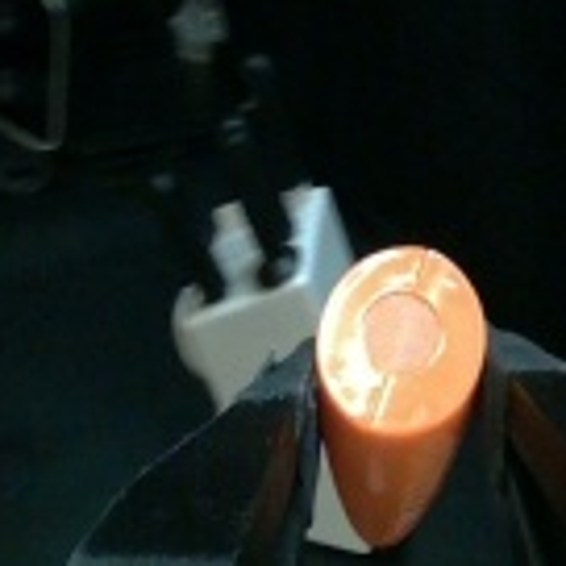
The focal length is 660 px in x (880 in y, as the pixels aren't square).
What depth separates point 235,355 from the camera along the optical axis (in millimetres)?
317

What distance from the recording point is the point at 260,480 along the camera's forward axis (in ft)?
0.300

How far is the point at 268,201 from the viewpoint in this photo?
0.935 feet

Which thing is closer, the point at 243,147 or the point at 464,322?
the point at 464,322

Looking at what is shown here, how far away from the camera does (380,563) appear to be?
0.363 meters

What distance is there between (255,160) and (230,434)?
0.610ft

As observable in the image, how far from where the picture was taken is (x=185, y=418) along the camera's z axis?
0.421m

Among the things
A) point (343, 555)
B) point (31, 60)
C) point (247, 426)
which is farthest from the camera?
point (343, 555)

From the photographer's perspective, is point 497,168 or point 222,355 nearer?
point 222,355

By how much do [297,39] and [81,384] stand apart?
1.065 ft

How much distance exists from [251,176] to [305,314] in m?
0.051

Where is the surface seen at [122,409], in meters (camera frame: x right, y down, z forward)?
(-0.098, 0.059, 0.421)

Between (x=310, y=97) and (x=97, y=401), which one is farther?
(x=310, y=97)

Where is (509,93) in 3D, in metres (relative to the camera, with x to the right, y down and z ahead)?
(0.159, -0.100, 0.445)

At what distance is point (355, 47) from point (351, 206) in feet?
0.356

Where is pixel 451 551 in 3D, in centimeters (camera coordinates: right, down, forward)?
(9.9, 11.8, 37.3)

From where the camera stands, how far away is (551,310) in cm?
45.3

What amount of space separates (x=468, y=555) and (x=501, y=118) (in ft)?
0.753

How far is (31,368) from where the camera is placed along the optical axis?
43.7 cm

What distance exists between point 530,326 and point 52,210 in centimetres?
39.2

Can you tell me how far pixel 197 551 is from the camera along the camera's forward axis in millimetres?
79

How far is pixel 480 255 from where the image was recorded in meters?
0.498

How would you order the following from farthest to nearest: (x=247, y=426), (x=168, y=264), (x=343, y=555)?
(x=168, y=264) → (x=343, y=555) → (x=247, y=426)
